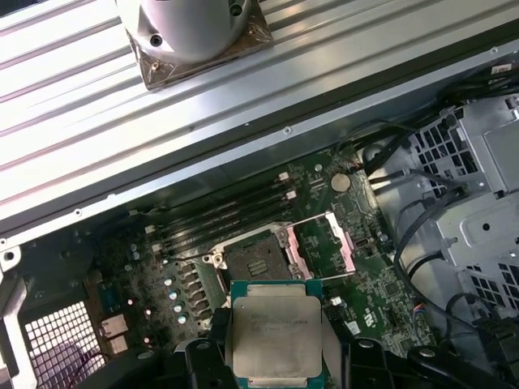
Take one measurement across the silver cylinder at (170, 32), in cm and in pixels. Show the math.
Real size ≈ 12.3 cm
Edge pixels: (128, 32), (241, 32)
Size in pixels = 241 - 128 = 113 px
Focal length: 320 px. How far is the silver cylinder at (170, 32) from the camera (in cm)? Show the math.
Depth = focal length * real size / size in pixels = 320 * 12.3 / 113 = 34.8 cm
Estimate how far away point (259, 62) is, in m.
0.379
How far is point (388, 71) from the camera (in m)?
0.198
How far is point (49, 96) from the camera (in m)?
0.378
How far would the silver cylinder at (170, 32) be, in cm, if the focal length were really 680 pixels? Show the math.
Depth = focal length * real size / size in pixels = 680 * 12.3 / 113 = 74.0 cm
